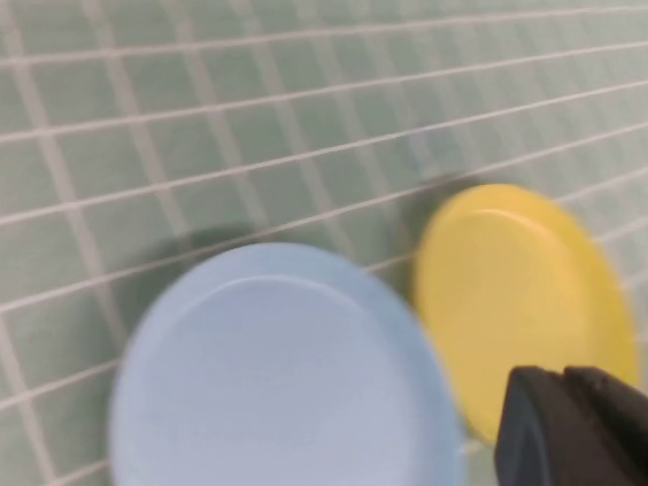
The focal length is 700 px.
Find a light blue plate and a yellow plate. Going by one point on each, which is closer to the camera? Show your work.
Light blue plate: pixel (283, 388), depth ≈ 34.3 cm
Yellow plate: pixel (516, 290), depth ≈ 45.4 cm
Compare the depths: 34.3 < 45.4
Closer: light blue plate
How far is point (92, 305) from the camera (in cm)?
33.2
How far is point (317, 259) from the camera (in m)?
0.366
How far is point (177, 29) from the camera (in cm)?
41.3
